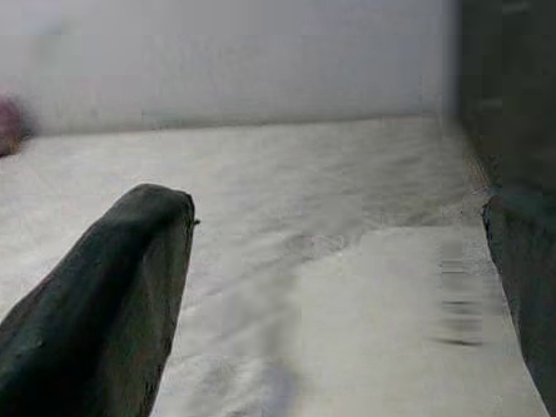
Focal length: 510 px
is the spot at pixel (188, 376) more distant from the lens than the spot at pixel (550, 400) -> yep
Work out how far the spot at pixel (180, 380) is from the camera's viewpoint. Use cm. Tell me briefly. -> Depth: 62.3 centimeters.
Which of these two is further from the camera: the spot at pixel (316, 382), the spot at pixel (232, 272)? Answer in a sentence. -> It's the spot at pixel (232, 272).
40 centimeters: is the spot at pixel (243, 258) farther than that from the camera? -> yep
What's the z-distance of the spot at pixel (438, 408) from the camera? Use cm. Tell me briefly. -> Around 36.6 centimeters.
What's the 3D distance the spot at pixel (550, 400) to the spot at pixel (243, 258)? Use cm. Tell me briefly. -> ~74.9 centimeters
